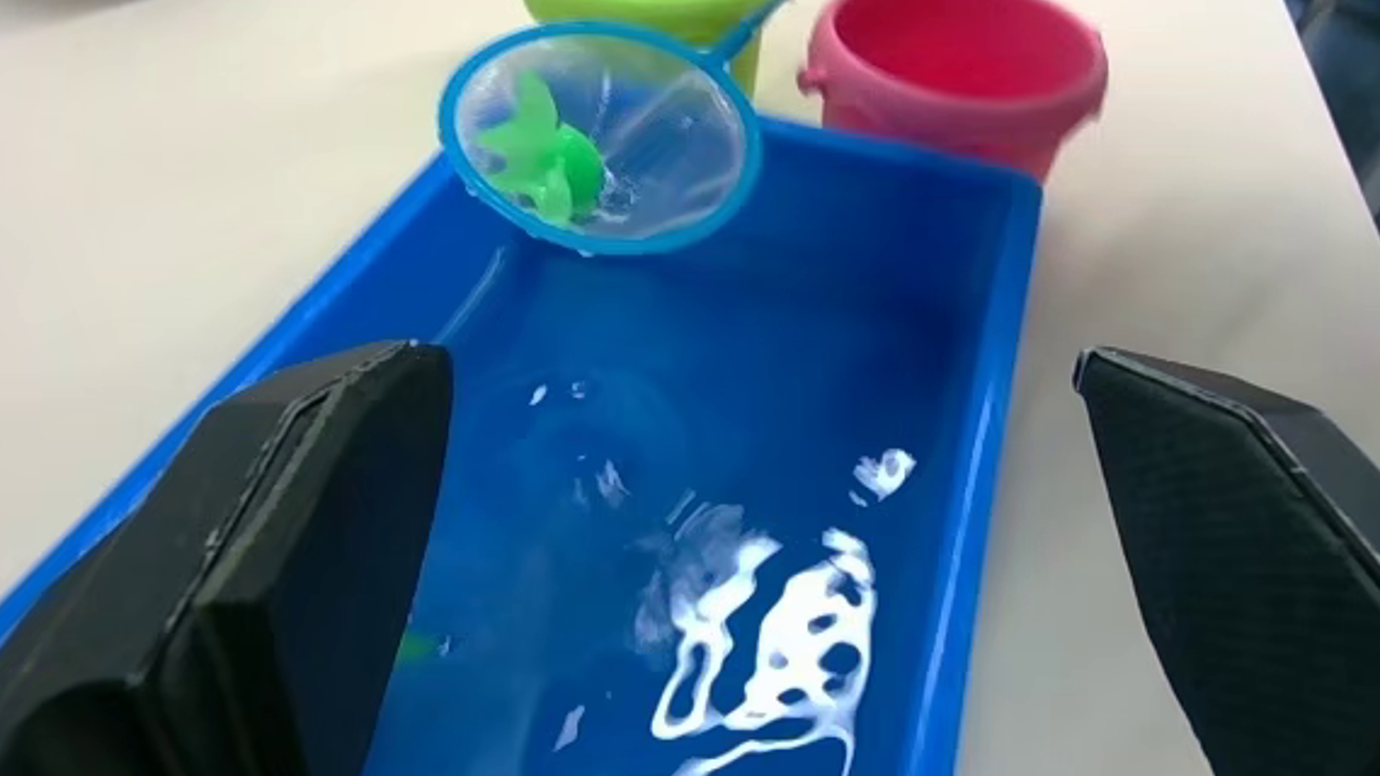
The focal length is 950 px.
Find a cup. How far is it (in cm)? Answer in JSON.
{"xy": [898, 30], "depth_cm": 40.1}
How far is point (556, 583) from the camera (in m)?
0.27
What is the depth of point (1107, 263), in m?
0.40
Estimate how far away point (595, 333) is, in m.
0.34
